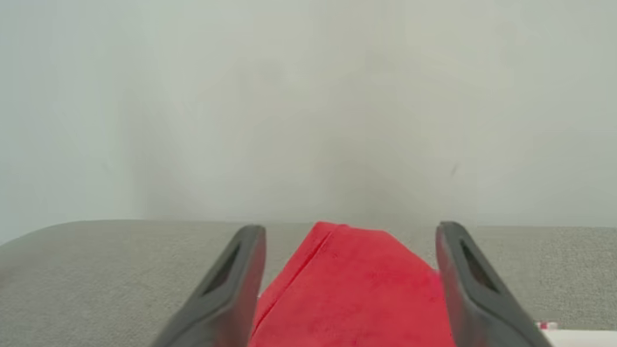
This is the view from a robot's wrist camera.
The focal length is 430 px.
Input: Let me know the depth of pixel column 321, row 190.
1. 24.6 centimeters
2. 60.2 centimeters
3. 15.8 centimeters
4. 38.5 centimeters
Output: 2
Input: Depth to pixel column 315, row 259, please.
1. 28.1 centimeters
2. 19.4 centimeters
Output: 2
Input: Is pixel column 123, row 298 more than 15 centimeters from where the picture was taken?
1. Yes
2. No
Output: 1
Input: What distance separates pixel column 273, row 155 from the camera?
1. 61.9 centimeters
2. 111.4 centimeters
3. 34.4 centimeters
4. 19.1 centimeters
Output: 1
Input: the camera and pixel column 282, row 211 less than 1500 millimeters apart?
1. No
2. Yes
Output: 2
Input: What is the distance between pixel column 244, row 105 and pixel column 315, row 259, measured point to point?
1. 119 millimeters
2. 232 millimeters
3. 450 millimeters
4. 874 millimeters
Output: 3
